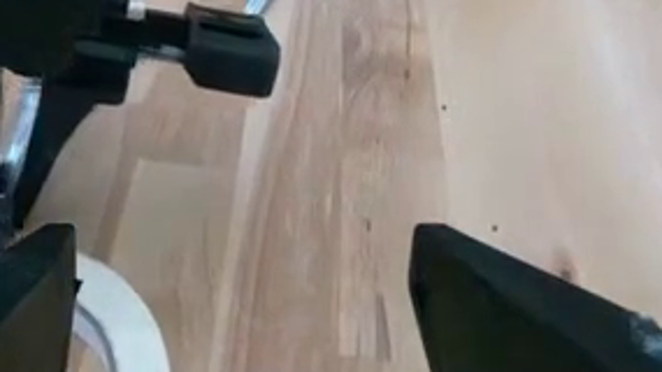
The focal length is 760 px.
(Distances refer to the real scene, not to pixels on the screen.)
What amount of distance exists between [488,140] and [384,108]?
47 mm

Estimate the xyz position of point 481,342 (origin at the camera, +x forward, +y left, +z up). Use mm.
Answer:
(93, -16, -18)

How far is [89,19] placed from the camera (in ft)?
0.617

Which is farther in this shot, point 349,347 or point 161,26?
point 349,347

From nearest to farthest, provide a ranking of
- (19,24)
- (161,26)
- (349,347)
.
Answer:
(19,24) → (161,26) → (349,347)

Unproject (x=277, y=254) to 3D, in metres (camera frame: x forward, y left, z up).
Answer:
(0.295, 0.022, -0.026)

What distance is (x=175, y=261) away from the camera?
0.938 feet

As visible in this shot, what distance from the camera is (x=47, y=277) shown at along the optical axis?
0.082m

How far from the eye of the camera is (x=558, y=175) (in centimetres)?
34.2

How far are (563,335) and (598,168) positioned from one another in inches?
11.19

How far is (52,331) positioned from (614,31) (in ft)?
1.269

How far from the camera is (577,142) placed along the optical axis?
358 millimetres

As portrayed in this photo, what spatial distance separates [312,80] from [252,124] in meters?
0.043

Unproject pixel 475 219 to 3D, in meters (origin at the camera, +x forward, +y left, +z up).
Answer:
(0.320, -0.055, -0.013)

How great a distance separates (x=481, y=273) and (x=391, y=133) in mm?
256

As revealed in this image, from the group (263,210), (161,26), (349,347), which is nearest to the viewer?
(161,26)

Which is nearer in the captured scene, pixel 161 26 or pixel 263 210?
pixel 161 26

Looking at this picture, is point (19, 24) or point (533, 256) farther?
point (533, 256)

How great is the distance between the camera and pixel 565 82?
15.12 inches

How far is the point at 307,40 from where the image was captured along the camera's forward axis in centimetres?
38.6

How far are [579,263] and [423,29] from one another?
149mm

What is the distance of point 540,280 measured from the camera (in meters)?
0.093

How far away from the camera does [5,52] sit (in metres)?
0.188
